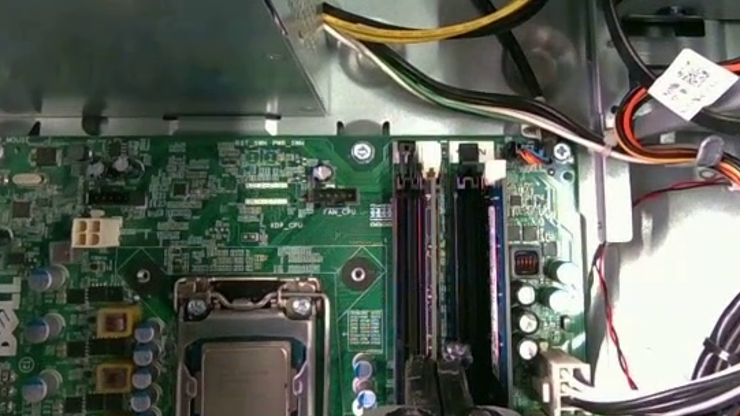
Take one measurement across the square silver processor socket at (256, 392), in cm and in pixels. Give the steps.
Physical size: about 3.0 cm
Opposite edges: (200, 392), (289, 392)
Apparent size = 289 - 200 = 89 px
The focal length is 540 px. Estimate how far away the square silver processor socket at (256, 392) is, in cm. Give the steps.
Depth = focal length * physical size / apparent size = 540 * 3.0 / 89 = 18.2 cm
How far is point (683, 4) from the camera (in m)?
0.200
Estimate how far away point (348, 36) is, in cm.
18.8
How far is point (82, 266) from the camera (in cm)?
18.9
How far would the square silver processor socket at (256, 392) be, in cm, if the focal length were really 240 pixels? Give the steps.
Depth = focal length * physical size / apparent size = 240 * 3.0 / 89 = 8.1 cm
